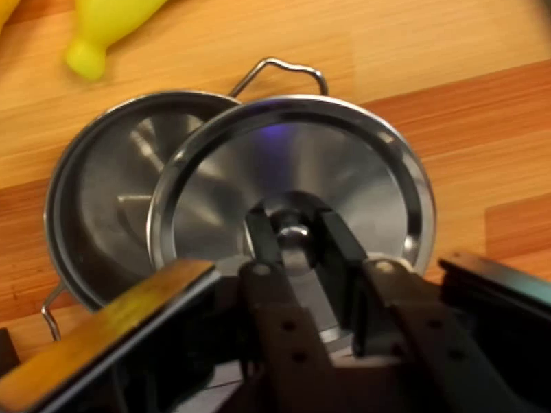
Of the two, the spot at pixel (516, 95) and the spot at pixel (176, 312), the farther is the spot at pixel (516, 95).
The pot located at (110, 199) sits 19.9 centimeters from the camera.
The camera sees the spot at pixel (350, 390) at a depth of 8.8 centimeters.
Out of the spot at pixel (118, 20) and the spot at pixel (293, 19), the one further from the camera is the spot at pixel (293, 19).
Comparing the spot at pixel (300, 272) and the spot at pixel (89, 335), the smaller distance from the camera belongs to the spot at pixel (89, 335).
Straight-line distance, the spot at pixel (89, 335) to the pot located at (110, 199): 10.9 centimeters.
